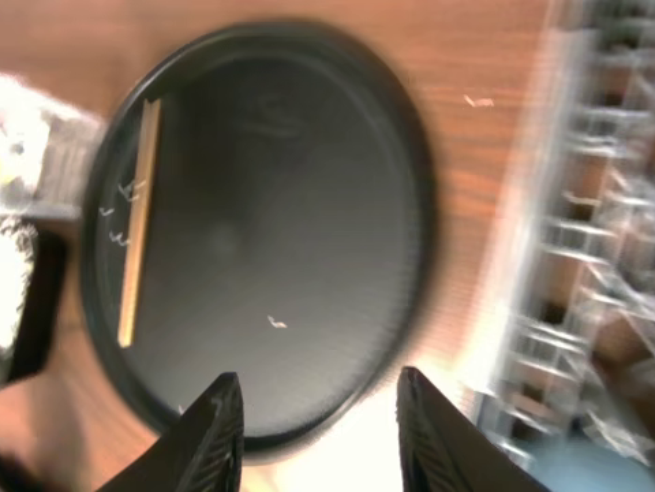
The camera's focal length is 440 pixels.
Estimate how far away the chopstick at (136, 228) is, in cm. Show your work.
Actual size ≈ 24.3 cm
Edges: (122, 346), (153, 101)
Apparent size = sqrt((153 - 122)^2 + (346 - 101)^2) = 247 px
Depth = focal length * actual size / apparent size = 440 * 24.3 / 247 = 43.3 cm
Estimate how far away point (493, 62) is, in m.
0.293
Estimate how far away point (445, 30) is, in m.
0.311
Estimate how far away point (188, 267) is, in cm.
40.1
